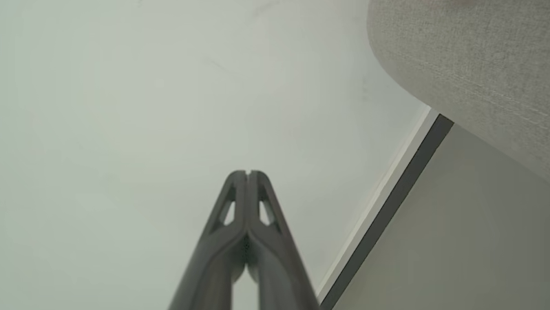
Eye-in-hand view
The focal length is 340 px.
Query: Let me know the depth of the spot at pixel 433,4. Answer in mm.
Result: About 285 mm.
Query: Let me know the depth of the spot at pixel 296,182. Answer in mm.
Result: About 690 mm.
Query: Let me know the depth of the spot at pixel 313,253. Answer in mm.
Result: About 784 mm.
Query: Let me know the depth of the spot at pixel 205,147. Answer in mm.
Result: About 626 mm.
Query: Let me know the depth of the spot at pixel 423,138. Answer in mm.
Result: About 677 mm.
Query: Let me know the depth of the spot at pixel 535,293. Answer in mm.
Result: About 471 mm.
